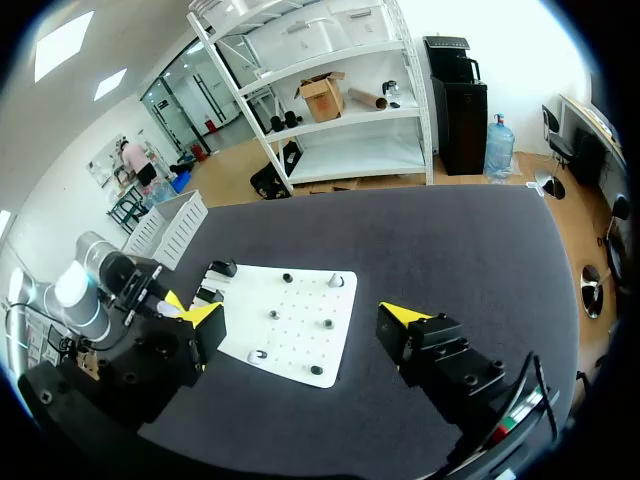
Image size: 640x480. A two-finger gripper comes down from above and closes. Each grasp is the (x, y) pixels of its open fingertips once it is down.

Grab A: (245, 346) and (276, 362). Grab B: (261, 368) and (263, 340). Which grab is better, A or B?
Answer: B

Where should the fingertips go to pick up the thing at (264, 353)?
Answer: [[259, 365], [261, 343]]

